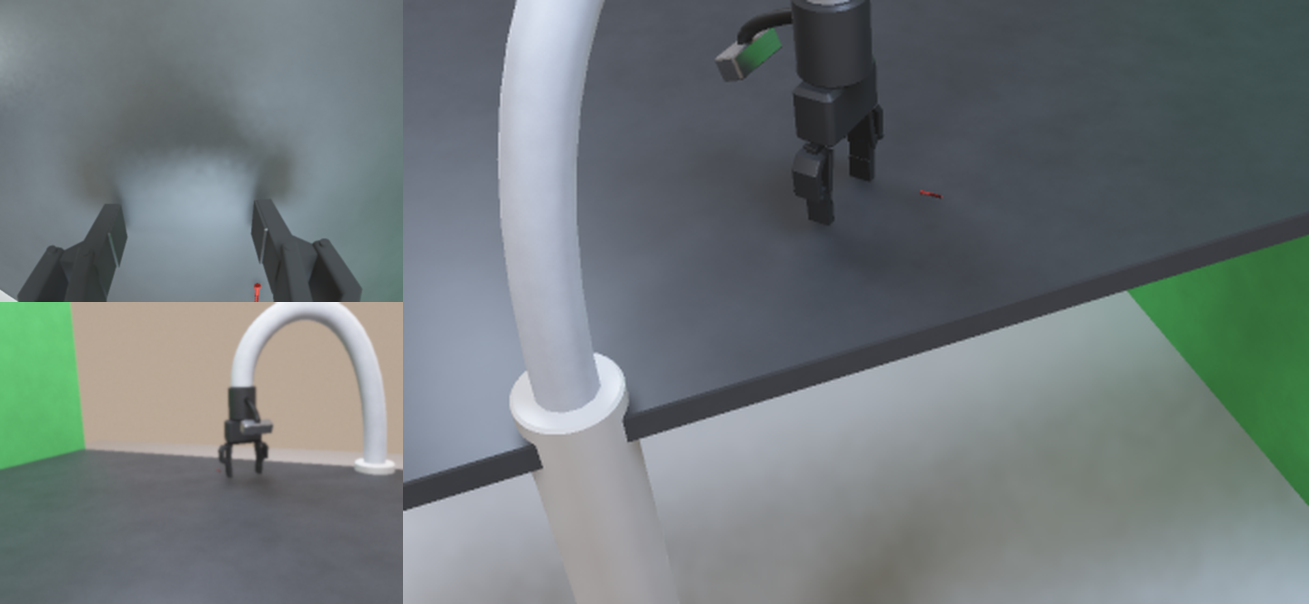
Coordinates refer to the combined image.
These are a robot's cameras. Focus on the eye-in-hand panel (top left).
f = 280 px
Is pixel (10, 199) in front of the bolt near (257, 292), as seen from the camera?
yes

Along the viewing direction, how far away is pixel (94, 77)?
around 11.5cm

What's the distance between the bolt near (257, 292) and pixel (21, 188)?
around 16.4cm

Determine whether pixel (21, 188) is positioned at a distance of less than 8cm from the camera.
no

